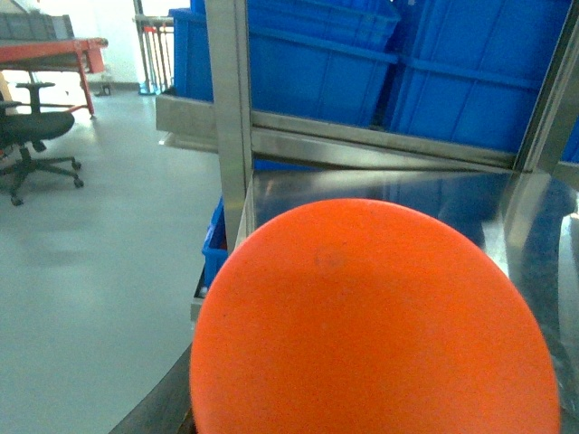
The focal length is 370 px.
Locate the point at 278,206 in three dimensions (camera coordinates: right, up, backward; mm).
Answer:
(-29, 31, -601)

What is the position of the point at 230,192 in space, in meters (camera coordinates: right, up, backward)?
(-0.136, 0.068, -0.752)

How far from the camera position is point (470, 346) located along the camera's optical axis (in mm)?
63

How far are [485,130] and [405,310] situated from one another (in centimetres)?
85.1

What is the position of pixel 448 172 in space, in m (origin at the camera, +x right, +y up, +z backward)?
(0.314, 0.110, -0.747)

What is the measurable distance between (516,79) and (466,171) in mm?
203

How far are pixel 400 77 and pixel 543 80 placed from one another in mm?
267

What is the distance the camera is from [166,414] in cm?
6.5

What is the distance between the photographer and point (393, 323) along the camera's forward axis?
0.214 feet

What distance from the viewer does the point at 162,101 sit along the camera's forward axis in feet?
2.31

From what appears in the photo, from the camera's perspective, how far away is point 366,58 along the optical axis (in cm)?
75.8

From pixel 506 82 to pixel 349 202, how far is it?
2.691ft

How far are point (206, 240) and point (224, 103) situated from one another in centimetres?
46.2

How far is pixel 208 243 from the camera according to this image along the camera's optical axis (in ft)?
3.29

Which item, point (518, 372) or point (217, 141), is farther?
point (217, 141)

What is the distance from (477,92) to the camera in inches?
29.29

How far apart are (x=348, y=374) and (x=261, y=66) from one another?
0.79 m

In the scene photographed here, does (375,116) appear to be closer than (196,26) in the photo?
No

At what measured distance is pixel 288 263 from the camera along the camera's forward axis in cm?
7.1

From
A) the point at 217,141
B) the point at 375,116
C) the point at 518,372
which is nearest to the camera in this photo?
the point at 518,372

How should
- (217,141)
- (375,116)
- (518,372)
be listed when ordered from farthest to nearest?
(375,116)
(217,141)
(518,372)

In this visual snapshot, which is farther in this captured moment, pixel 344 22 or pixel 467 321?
pixel 344 22

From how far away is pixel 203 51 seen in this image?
0.72 metres
